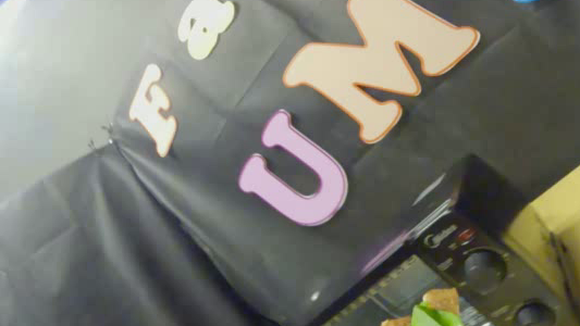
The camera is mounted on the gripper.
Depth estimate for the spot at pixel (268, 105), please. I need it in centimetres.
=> Depth: 92.4 centimetres.
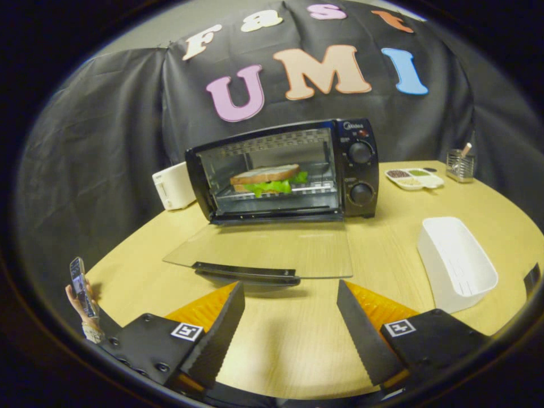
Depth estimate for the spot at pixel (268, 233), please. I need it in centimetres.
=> Depth: 34.5 centimetres.
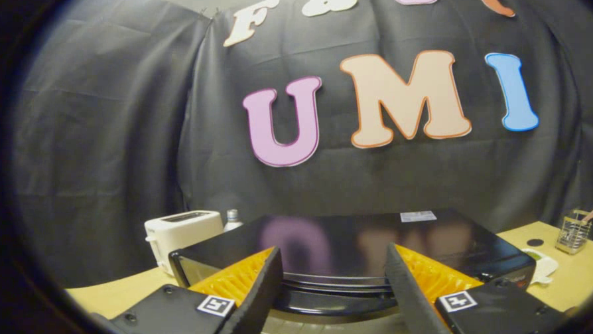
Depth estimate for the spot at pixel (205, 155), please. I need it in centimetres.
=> Depth: 82.0 centimetres.
